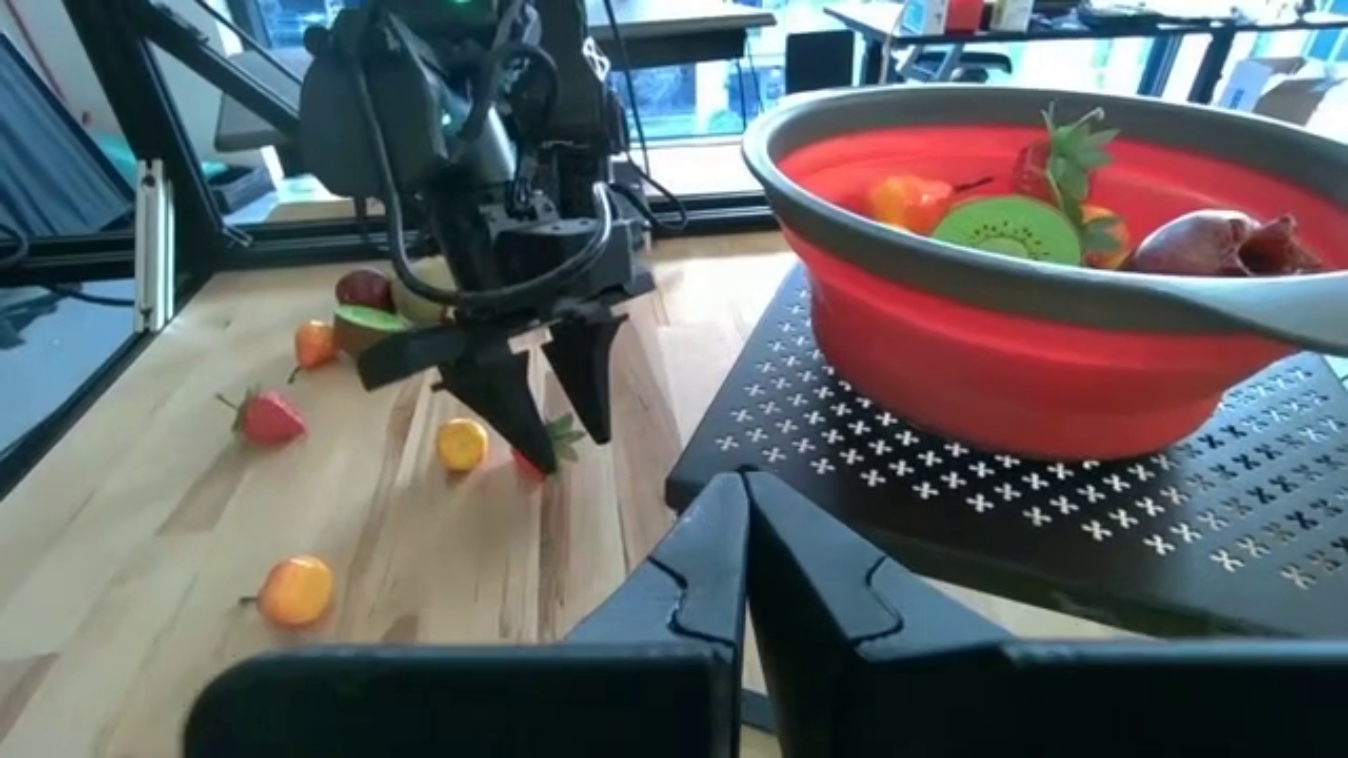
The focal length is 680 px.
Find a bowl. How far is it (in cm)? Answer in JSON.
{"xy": [1049, 361], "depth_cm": 16.9}
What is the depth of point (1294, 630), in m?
0.17
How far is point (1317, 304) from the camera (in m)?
0.13
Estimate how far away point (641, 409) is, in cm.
46.8
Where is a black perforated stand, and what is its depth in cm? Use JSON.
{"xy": [1172, 544], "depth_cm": 18.9}
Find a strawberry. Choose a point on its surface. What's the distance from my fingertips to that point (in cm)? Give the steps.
Where the fingertips would meet: at (753, 494), depth ≈ 10.9 cm
Strawberry: at (268, 422), depth ≈ 43.2 cm
Forward = object depth - fingertip depth = 43.2 - 10.9 = 32.3 cm
Right of the fingertips ≈ -27.8 cm
Down from the fingertips ≈ 0.9 cm
Distance = √(forward² + right² + down²) = √(32.3² + (-27.8)² + 0.9²) = 42.6 cm
